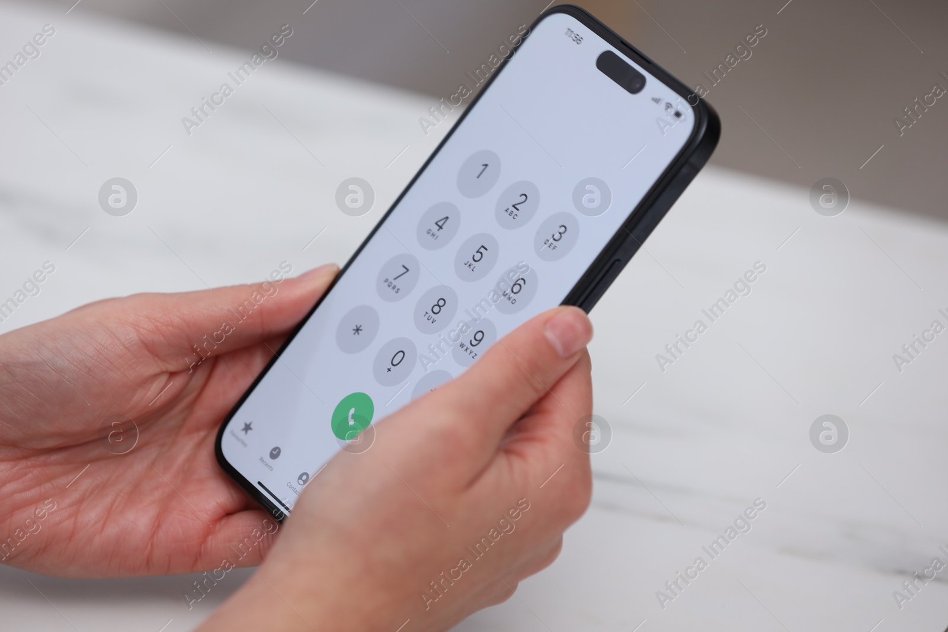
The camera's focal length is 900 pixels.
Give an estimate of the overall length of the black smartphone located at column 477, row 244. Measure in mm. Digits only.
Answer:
150
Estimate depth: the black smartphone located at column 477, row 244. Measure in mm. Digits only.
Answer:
231
